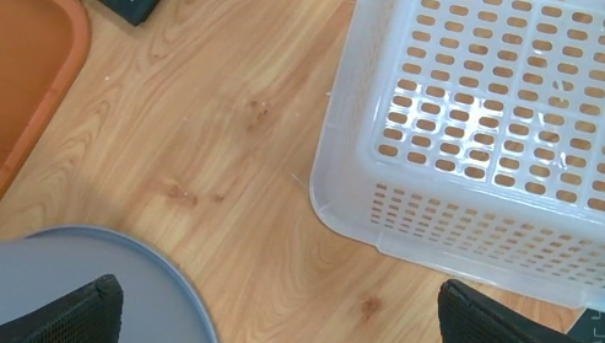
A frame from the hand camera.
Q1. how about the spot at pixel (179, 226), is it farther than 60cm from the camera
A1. no

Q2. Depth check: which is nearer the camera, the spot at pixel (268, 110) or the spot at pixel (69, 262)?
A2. spot at pixel (69, 262)

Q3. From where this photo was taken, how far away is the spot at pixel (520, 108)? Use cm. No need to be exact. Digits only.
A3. 29

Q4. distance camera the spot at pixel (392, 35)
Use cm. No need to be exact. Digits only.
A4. 31

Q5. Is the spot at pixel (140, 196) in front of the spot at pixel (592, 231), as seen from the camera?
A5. no

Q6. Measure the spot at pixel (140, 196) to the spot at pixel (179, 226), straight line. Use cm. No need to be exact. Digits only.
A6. 4

